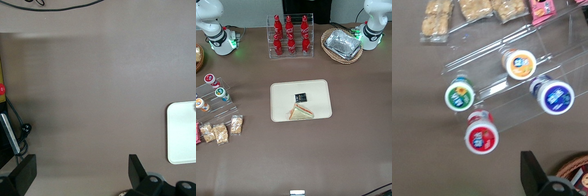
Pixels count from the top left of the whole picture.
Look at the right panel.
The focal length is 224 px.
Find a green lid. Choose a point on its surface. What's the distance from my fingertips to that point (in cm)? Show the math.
Where the fingertips would meet: pixel (457, 153), depth ≈ 15.5 cm
Green lid: pixel (459, 97), depth ≈ 42.5 cm
Forward = object depth - fingertip depth = 42.5 - 15.5 = 27.0 cm
Right of the fingertips ≈ -1.3 cm
Down from the fingertips ≈ -1.5 cm
Total distance = √(forward² + right² + down²) = √(27.0² + (-1.3)² + (-1.5)²) = 27.1 cm
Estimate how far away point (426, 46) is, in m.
0.580
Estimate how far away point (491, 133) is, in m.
0.371
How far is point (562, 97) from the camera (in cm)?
36.0
